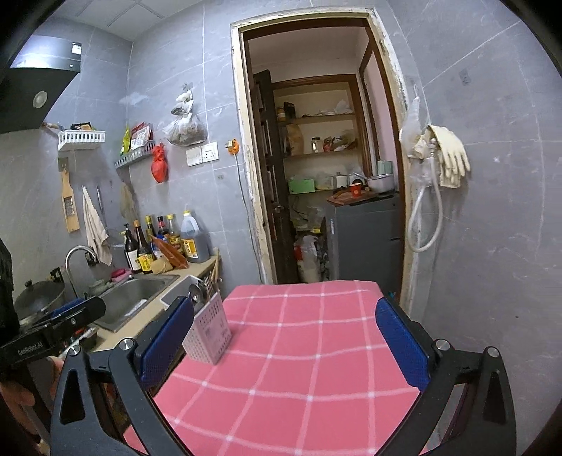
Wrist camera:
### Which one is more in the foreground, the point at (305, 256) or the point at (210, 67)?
the point at (210, 67)

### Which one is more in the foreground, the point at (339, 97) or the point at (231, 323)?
the point at (231, 323)

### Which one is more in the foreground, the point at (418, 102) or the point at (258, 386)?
the point at (258, 386)

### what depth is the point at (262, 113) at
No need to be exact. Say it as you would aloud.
sixty-one inches

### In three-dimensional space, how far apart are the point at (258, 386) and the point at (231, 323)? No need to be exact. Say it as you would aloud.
nine inches

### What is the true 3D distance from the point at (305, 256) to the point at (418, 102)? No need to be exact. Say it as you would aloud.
fifty-nine inches

